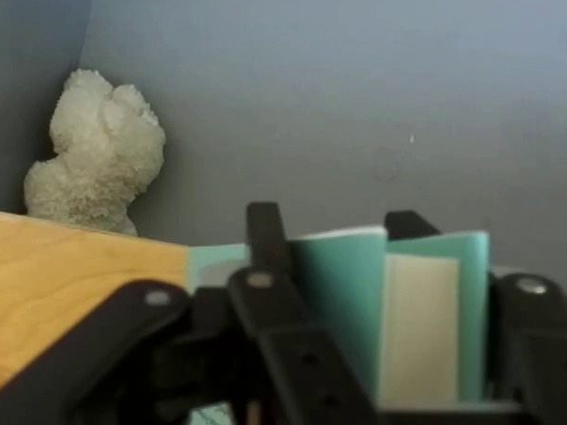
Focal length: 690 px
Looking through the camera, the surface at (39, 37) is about 20.4 in away.
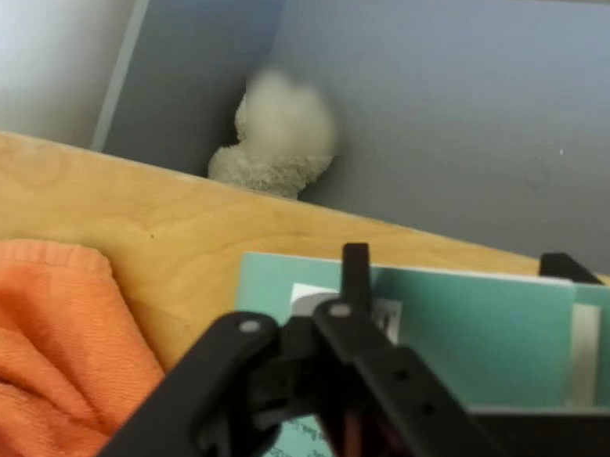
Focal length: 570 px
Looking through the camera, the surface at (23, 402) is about 10.2 in away.
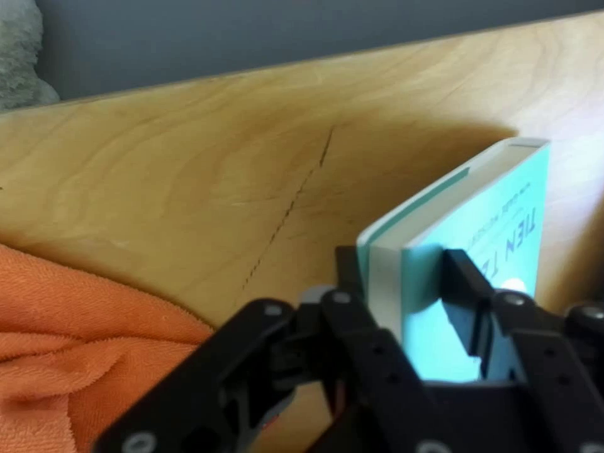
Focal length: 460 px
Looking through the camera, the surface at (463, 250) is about 6.3 in away.
